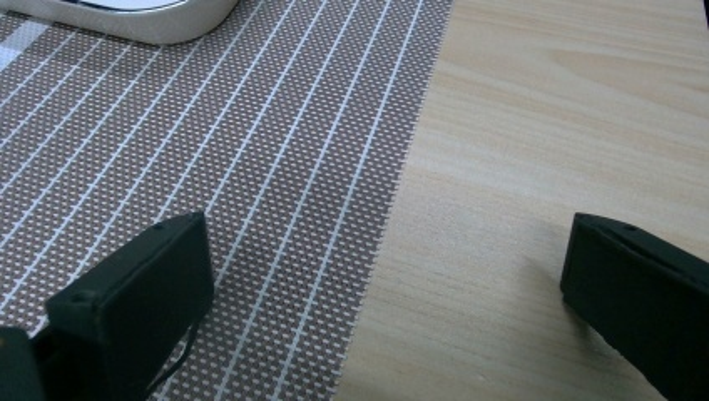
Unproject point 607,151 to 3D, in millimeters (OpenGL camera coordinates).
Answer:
(81, 16, -115)

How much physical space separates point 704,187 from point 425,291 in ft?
0.30

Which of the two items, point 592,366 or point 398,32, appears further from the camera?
point 398,32

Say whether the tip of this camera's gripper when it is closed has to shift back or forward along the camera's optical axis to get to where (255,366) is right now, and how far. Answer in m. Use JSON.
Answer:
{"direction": "back", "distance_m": 0.026}

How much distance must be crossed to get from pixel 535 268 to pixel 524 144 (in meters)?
0.04

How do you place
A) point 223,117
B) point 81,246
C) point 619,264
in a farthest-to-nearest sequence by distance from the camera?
1. point 223,117
2. point 81,246
3. point 619,264

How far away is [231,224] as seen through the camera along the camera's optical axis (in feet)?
0.34

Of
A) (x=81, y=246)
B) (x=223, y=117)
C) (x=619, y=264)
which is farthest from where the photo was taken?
(x=223, y=117)

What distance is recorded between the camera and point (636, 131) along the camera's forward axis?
0.389 ft

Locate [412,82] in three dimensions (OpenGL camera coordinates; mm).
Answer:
(21, 42, -129)

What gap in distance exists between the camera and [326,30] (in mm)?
142

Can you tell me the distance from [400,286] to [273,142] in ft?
0.20

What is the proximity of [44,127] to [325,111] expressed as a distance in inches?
3.72

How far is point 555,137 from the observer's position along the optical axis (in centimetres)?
11.8

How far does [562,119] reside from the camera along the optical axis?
0.12m

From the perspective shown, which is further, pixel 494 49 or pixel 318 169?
pixel 494 49

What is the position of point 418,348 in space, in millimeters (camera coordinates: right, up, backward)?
(16, -36, -89)

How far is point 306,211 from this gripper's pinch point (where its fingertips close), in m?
0.02

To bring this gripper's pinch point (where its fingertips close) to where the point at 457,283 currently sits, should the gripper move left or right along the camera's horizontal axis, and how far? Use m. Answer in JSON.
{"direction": "right", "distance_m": 0.018}

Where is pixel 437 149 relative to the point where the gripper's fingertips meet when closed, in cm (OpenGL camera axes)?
(1.8, 2.3, -0.3)

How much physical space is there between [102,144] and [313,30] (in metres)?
0.09

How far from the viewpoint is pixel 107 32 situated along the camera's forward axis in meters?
0.14

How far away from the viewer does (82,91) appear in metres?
0.13

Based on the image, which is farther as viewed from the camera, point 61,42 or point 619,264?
point 61,42

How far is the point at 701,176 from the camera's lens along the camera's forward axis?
0.11 meters

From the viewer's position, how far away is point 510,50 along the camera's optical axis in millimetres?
136
